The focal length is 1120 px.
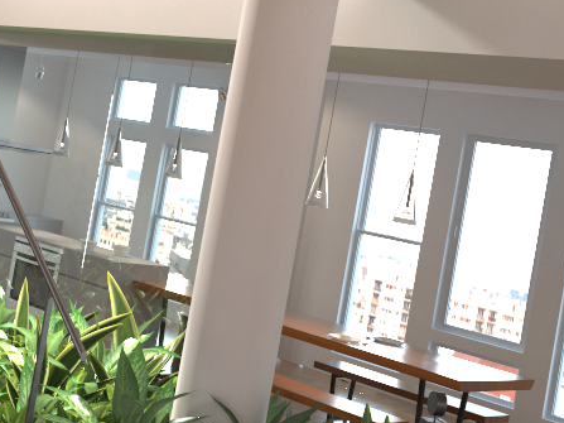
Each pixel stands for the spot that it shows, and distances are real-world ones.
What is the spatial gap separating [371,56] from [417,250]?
5384 millimetres

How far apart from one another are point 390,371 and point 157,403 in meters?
6.47

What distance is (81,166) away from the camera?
19.1ft

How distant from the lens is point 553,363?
911cm

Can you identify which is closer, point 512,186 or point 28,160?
point 28,160

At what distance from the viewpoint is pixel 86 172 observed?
579 centimetres

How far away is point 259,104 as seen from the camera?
378cm

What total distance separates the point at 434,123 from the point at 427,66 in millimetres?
5145

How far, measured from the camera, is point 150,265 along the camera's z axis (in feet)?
17.8

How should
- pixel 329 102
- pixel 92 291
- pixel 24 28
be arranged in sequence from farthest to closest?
pixel 329 102 > pixel 24 28 > pixel 92 291

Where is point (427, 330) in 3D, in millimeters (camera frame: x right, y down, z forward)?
(1211, 995, 9806)

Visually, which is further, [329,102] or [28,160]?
[329,102]

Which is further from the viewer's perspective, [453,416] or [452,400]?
[453,416]

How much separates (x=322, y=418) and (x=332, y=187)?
2746mm

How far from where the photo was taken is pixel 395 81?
8296 mm

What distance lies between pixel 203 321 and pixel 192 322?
64 mm

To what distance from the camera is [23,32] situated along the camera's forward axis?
627 cm

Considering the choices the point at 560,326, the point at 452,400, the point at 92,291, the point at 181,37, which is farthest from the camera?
the point at 560,326

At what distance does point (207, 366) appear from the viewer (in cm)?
381

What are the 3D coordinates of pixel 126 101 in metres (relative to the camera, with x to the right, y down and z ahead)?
(-0.79, -0.56, 5.64)

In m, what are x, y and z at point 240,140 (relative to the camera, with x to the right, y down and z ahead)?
(-0.14, -0.24, 3.80)

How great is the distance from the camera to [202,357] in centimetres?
383

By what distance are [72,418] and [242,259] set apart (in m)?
1.16
